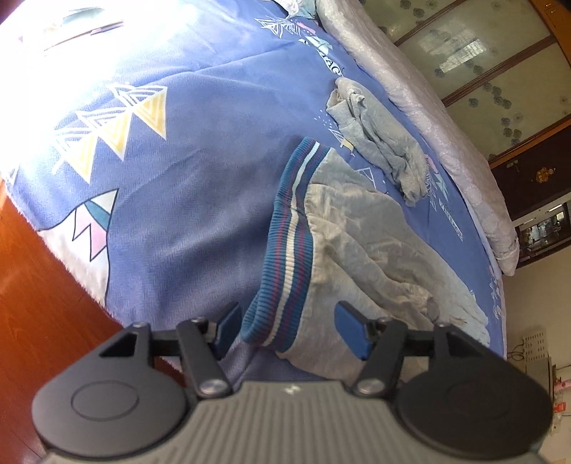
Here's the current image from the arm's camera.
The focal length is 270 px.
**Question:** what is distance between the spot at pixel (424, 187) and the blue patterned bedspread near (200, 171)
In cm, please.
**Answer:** ~43.8 cm

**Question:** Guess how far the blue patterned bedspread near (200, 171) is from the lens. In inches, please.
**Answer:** ~8.8 in

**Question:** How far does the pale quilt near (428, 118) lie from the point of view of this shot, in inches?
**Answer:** ~31.8 in

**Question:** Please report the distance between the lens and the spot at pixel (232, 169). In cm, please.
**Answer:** ~25.1 cm

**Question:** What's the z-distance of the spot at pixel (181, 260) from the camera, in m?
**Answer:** ~0.186 m

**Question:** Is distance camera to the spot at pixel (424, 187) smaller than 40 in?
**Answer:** Yep

